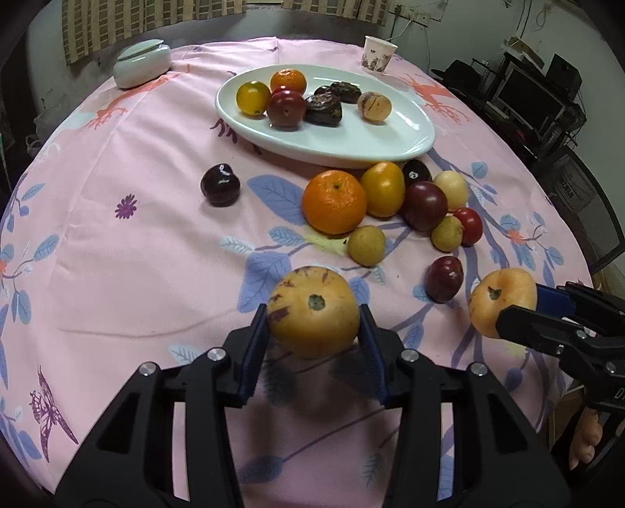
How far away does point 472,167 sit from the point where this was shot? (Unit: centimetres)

Approximately 25 centimetres

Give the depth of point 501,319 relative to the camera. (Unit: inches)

Approximately 3 inches

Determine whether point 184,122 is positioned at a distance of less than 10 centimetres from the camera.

No

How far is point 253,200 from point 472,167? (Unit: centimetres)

Approximately 28 centimetres

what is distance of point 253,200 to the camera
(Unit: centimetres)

Approximately 18 centimetres

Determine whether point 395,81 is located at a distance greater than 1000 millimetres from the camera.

No

